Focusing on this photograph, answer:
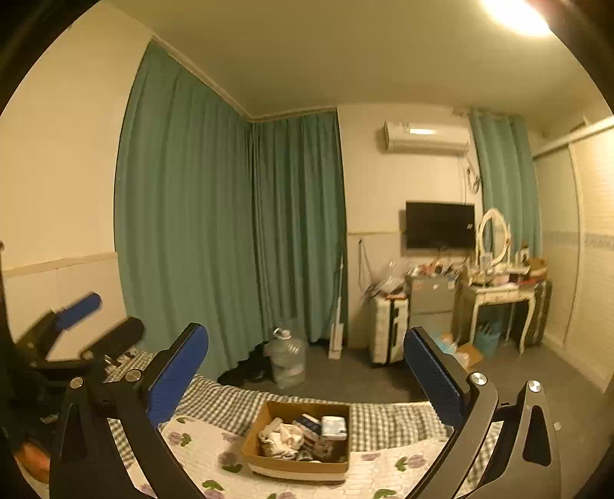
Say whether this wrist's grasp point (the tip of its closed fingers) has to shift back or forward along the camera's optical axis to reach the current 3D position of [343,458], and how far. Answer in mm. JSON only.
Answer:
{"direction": "forward", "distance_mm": 252}

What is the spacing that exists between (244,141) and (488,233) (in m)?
2.56

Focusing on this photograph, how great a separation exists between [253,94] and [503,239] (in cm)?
274.8

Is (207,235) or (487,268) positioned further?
(487,268)

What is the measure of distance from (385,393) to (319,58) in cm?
254.2

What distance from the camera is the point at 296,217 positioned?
2266 mm

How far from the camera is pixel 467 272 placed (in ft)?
5.87

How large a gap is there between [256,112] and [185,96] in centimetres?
108.3

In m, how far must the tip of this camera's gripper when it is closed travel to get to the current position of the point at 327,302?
2.19

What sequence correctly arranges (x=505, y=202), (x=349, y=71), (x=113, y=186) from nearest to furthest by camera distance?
(x=113, y=186), (x=349, y=71), (x=505, y=202)

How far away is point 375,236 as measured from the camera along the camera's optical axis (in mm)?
2093

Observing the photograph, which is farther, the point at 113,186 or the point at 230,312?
the point at 230,312

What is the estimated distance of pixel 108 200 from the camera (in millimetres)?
737

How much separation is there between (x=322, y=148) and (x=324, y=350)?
199.4cm

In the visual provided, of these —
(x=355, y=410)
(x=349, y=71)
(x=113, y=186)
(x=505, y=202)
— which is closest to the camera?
(x=355, y=410)

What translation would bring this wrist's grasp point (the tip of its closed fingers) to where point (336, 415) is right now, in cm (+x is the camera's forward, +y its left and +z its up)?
(36.2, -7.2, -35.4)

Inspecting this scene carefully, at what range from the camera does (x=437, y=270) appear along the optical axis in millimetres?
1740

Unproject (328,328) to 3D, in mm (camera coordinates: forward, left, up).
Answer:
(2301, -219, -709)

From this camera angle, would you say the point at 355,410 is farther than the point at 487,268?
No

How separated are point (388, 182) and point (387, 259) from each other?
71.1cm

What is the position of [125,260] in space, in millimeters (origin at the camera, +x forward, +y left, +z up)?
(850, 831, -9)

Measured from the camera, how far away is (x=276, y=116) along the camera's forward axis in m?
2.21

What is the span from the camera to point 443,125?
1682 mm

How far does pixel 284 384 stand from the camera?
1660 mm

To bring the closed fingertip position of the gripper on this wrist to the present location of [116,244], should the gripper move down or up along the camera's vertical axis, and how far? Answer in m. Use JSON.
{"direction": "up", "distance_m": 0.098}

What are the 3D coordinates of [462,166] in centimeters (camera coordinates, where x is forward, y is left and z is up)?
(182.7, -152.7, 89.5)

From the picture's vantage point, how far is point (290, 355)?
1663 mm
